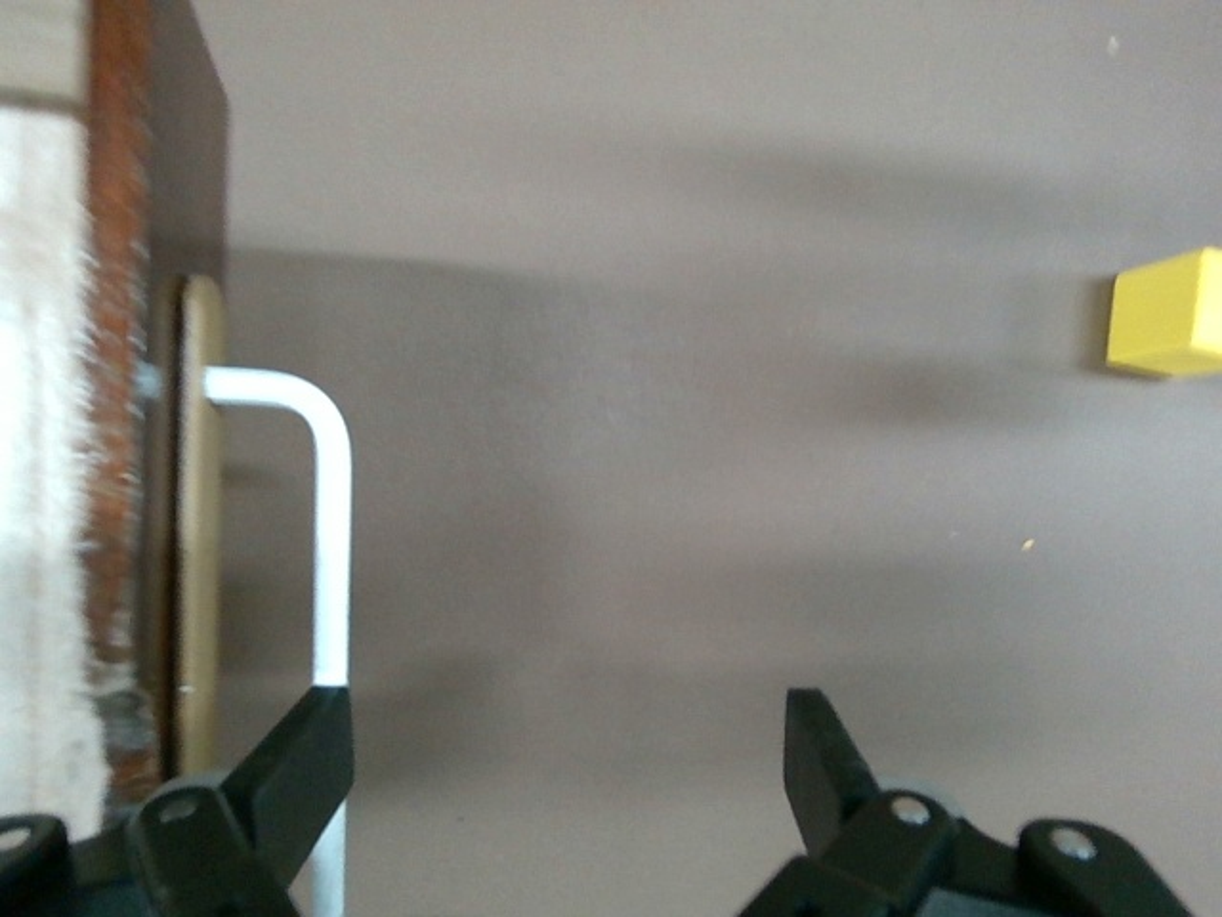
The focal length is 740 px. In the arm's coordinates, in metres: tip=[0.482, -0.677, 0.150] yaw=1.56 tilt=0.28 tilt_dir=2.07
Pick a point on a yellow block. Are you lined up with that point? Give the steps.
Yellow block: pixel (1165, 333)
Spot straight below the gripper: (504, 630)
Error right in the picture: about 0.323 m
Error up in the picture: about 0.131 m
Picture right, in the arm's axes = (cos(yaw), sin(yaw)) = (cos(1.56), sin(1.56)) = (0.011, 1.000)
Picture up, in the arm's axes = (-sin(yaw), cos(yaw)) = (-1.000, 0.011)
Move = error right * picture right + error up * picture up = 0.323 * (0.011, 1.000) + 0.131 * (-1.000, 0.011) = (-0.127, 0.324) m
New position = tip + move = (0.482, -0.677) + (-0.127, 0.324) = (0.355, -0.353) m
Length of the move = sqrt((-0.127)^2 + 0.324^2) = 0.348 m
Lined up (within 0.02 m)? 0.348 >= 0.02, so no
